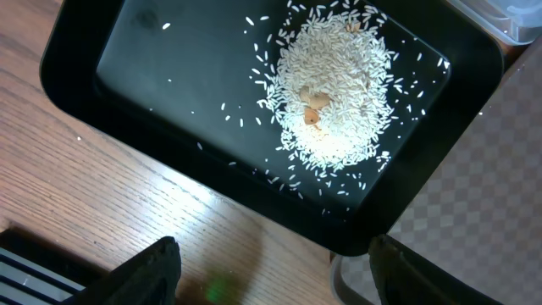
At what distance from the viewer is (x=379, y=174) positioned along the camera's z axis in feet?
0.795

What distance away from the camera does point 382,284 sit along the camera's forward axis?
0.092 m

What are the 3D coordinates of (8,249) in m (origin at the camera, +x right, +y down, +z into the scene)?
(-0.229, 0.083, 0.236)

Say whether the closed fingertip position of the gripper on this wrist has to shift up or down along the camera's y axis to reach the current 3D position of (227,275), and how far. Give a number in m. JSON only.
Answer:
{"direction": "down", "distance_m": 0.086}

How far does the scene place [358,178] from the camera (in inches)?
9.53

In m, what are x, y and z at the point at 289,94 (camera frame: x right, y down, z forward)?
(0.013, -0.046, 0.219)

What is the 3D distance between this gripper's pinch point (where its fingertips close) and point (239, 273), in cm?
19.5

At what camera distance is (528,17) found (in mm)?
206

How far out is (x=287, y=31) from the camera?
0.685 feet

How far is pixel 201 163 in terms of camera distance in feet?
0.729

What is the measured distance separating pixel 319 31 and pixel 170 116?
135mm

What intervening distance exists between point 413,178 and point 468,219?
9.4 cm

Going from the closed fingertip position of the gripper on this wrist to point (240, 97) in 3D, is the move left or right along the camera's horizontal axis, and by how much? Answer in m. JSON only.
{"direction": "left", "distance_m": 0.026}

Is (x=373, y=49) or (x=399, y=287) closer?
(x=399, y=287)

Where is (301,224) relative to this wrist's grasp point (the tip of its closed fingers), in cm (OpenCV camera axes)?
(2.4, 2.4, 12.9)

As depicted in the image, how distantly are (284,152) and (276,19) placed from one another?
0.343ft

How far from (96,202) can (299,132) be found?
0.626ft

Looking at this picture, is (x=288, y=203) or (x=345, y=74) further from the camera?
(x=288, y=203)

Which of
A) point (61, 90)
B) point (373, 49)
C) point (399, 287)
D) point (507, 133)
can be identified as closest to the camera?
point (399, 287)

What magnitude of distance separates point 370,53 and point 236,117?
116 millimetres

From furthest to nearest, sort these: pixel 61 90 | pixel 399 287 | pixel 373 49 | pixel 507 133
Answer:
pixel 507 133 > pixel 373 49 > pixel 61 90 > pixel 399 287

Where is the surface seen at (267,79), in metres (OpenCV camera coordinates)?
(-0.005, -0.058, 0.217)

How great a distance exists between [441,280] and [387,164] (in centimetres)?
18.9

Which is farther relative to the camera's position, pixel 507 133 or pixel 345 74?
pixel 507 133

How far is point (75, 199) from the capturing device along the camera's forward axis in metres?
0.243

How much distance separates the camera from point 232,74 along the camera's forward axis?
0.708 feet

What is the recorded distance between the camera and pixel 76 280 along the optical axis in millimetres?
246
